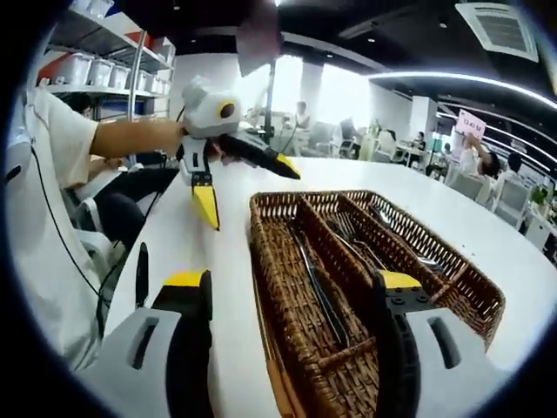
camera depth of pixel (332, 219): 32cm
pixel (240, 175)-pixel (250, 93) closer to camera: pixel (240, 175)
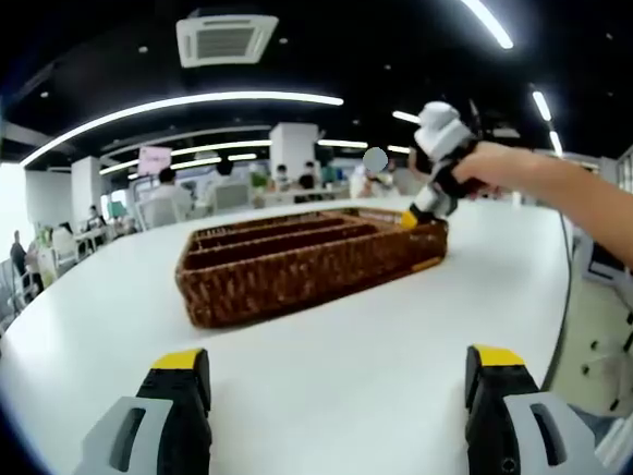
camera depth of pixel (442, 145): 24cm
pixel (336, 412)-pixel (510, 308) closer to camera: pixel (336, 412)
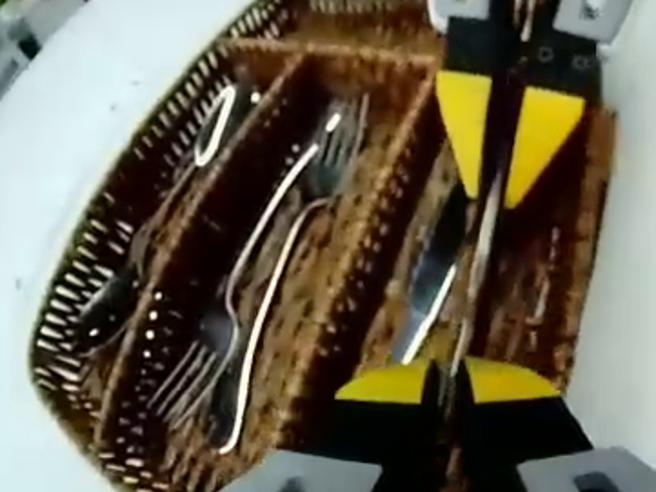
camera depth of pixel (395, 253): 18cm
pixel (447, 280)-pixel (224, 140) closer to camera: pixel (447, 280)
